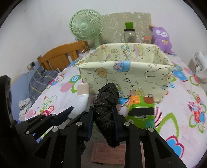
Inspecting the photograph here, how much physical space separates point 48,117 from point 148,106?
0.18 m

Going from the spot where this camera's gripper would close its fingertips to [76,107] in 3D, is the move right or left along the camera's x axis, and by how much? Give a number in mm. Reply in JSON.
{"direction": "left", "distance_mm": 52}

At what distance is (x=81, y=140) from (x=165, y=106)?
18.5cm

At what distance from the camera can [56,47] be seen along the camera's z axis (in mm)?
697

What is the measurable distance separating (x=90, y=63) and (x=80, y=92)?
0.215ft

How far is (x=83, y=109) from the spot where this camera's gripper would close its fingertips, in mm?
38

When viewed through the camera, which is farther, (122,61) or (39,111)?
(39,111)

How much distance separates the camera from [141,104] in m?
0.14

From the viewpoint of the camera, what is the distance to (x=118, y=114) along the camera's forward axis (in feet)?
0.31

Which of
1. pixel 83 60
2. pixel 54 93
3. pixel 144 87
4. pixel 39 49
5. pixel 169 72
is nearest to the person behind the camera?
pixel 169 72

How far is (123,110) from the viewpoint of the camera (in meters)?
0.17

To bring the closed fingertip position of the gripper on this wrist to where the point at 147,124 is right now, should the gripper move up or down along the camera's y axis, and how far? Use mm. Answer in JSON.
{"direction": "down", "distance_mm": 24}

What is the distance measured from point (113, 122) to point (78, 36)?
0.51 metres

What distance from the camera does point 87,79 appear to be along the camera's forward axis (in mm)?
177

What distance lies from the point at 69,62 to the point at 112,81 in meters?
0.84

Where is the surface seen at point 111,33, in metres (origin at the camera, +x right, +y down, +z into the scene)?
(0.065, -0.438, 0.520)

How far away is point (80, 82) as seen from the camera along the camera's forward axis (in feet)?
0.93

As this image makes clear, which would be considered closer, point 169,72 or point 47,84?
point 169,72

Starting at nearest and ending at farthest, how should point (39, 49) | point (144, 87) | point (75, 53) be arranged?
point (144, 87) < point (75, 53) < point (39, 49)

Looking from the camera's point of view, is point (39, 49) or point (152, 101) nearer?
point (152, 101)

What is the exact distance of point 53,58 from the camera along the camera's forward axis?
82.6 centimetres

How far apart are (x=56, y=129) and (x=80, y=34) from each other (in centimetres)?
49.0

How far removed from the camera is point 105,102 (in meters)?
0.11

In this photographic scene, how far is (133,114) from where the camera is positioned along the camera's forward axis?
13.2cm

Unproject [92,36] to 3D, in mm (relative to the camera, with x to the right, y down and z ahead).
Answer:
(-60, -312, 405)

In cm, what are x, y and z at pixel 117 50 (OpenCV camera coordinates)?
(4.9, -12.7, 24.5)

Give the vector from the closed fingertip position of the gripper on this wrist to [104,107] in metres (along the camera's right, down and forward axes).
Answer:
(0.002, -0.010, -0.021)
